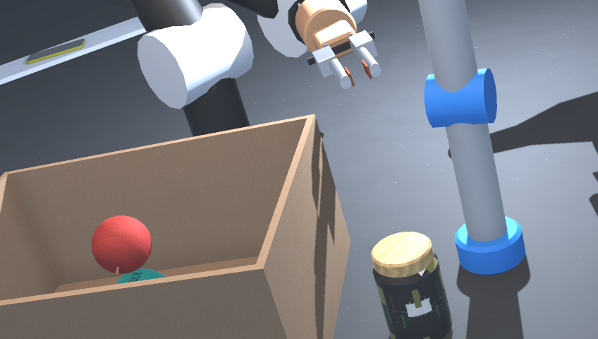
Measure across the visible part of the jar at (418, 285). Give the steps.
Actual span ≈ 6.1 cm
Edges: (378, 295), (442, 280)
Span in pixels = sqrt((442 - 378)^2 + (295 - 280)^2) = 66 px
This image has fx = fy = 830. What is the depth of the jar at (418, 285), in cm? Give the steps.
Distance = focal length * actual span / span in pixels = 830 * 6.1 / 66 = 76.7 cm
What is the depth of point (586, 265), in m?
0.834
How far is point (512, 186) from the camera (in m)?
1.007
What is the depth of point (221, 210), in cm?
99.3
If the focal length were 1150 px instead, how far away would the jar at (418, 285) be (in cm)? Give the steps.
Distance = focal length * actual span / span in pixels = 1150 * 6.1 / 66 = 106.3 cm
